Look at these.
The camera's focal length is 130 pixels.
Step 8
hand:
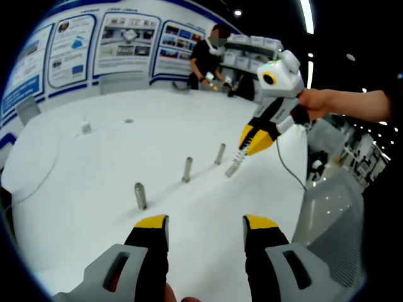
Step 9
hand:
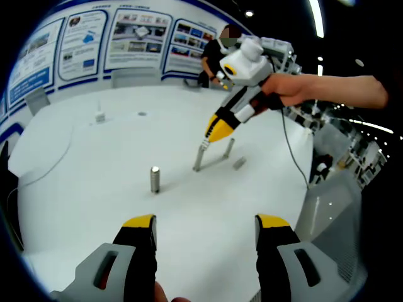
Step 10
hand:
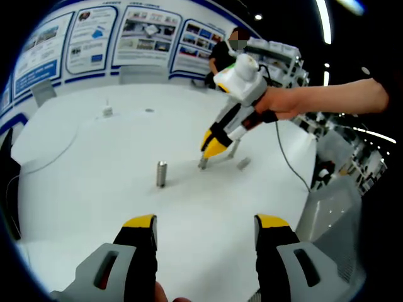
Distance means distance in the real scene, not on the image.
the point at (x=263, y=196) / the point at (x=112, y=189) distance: 31.7 cm.
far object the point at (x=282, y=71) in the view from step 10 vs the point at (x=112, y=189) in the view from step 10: The point at (x=282, y=71) in the view from step 10.
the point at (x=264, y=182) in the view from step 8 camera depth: 32.7 cm.
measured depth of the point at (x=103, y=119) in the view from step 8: 40.8 cm.
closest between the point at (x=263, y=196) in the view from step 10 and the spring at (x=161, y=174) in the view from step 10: The spring at (x=161, y=174) in the view from step 10.
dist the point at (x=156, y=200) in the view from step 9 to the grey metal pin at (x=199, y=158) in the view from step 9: 12.1 cm.
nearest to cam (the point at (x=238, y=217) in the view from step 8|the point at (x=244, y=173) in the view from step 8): The point at (x=238, y=217) in the view from step 8.
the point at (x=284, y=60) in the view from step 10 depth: 173.9 cm.
